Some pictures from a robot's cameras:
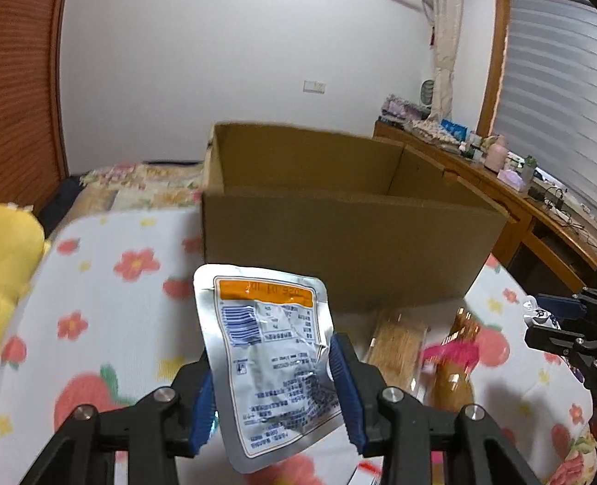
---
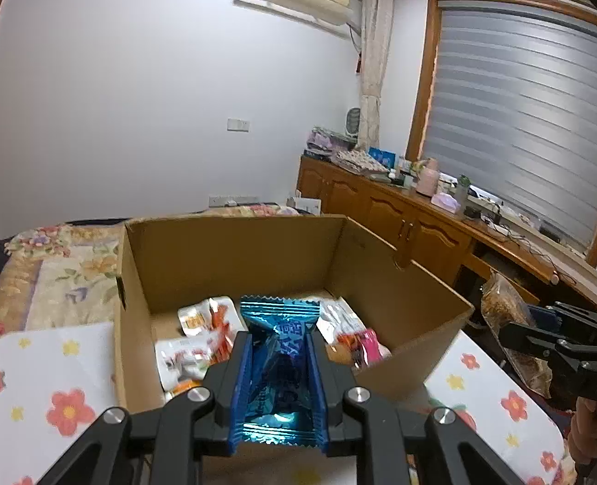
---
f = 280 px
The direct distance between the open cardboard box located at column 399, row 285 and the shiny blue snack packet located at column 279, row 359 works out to 10.2 inches.
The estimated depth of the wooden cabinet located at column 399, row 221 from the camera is 62.0 inches.
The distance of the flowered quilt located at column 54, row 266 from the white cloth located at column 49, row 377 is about 30.3 inches.
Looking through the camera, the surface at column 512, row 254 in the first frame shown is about 44.5 inches away.
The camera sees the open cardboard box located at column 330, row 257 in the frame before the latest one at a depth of 8.3 inches.
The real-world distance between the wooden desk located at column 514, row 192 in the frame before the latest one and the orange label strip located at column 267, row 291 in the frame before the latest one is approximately 60.4 inches.
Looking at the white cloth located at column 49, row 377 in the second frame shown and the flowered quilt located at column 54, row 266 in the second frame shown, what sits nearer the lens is the white cloth.
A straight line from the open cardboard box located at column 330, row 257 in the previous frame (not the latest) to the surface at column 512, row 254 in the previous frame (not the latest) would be 55.3 inches long.
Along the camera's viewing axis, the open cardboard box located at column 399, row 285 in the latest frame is 13.0 inches out.
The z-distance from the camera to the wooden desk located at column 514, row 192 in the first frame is 44.1 inches.
